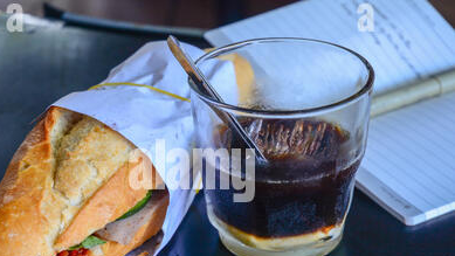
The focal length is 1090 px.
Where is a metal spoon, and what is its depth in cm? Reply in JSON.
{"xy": [209, 92], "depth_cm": 47.8}
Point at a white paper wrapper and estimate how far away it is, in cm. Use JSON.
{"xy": [151, 118], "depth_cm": 51.4}
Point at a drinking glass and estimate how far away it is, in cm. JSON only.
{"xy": [290, 142], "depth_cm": 47.1}
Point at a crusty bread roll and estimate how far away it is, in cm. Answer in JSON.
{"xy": [59, 208], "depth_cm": 47.1}
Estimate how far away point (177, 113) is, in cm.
52.6
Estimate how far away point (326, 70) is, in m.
0.502
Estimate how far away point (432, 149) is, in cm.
57.1
